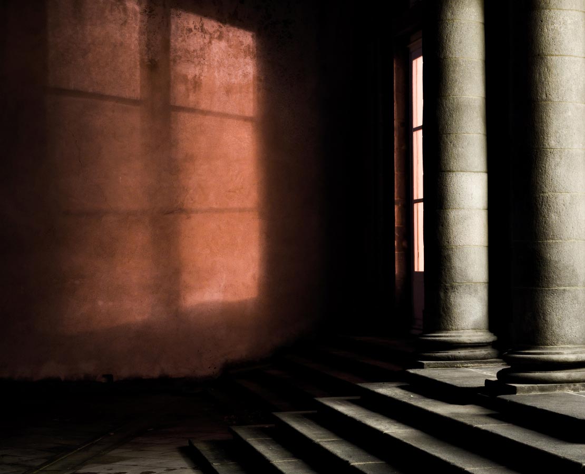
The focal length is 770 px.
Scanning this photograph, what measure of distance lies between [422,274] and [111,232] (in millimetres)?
3783

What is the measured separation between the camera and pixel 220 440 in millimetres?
6602

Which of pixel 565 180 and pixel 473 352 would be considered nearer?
pixel 565 180

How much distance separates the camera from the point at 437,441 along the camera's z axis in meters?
4.61

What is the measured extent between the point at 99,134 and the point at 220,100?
1.56 metres

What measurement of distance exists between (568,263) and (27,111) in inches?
264

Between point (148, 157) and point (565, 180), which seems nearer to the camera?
point (565, 180)

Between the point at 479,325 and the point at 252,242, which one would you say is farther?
the point at 252,242

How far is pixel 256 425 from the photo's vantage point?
651 cm

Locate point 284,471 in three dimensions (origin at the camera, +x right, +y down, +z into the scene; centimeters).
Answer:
(-5, 154, 509)

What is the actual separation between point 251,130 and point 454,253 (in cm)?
421

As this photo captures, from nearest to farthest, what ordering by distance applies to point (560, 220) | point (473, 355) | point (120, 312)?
point (560, 220), point (473, 355), point (120, 312)

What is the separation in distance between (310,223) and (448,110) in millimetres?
3920

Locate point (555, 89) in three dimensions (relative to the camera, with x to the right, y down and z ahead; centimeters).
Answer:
(170, -95, 500)

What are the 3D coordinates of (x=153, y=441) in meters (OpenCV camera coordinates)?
(-1.24, 1.81, 6.86)

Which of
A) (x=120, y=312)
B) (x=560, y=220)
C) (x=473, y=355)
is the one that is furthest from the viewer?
(x=120, y=312)

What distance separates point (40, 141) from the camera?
363 inches

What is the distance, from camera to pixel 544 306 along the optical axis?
496 cm

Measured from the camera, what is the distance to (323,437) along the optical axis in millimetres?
5410

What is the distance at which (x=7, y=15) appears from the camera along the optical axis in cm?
918

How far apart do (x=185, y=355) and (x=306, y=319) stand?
163 cm

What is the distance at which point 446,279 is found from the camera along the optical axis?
6.43 m

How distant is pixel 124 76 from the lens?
948cm
